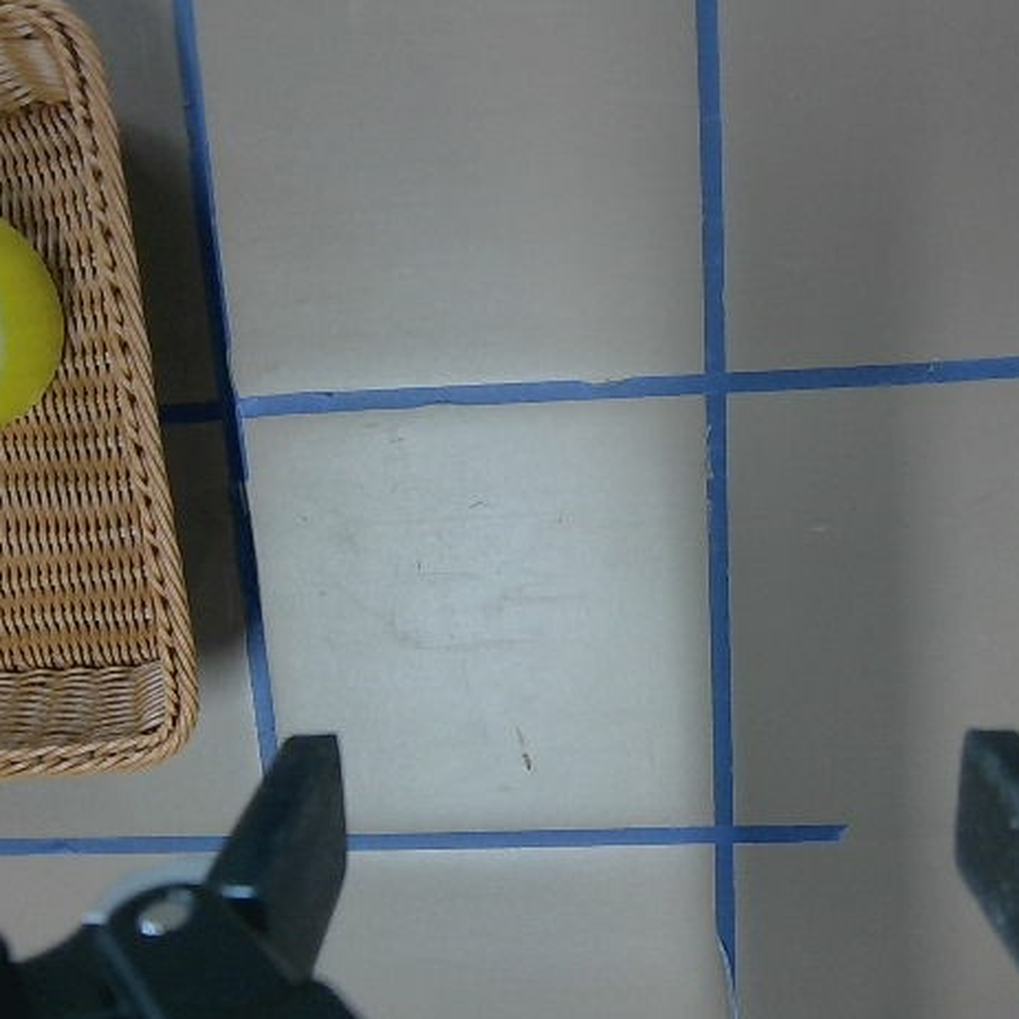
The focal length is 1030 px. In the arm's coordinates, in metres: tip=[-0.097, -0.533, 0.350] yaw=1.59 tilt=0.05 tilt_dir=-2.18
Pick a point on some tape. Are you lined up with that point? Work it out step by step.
Tape: at (7, 291)
Where the gripper would land: (641, 458)
Offset right in the picture: about -0.279 m
Offset up in the picture: about 0.083 m
Picture right, in the arm's axes = (cos(yaw), sin(yaw)) = (cos(1.59), sin(1.59)) = (-0.019, 1.000)
Picture up, in the arm's axes = (-sin(yaw), cos(yaw)) = (-1.000, -0.019)
Move = offset right * picture right + offset up * picture up = -0.279 * (-0.019, 1.000) + 0.083 * (-1.000, -0.019) = (-0.078, -0.281) m
Target = tip + move = (-0.097, -0.533) + (-0.078, -0.281) = (-0.175, -0.814) m
Distance to move = sqrt((-0.078)^2 + (-0.281)^2) = 0.292 m
Lined up (within 0.02 m)? 0.292 >= 0.02, so no
